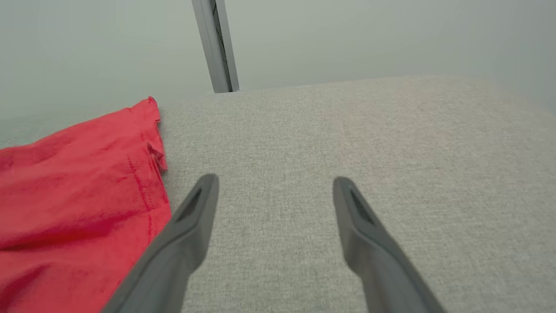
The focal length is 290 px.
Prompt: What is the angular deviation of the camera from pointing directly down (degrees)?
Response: 54

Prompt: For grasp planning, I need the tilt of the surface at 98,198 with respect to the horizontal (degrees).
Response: 26

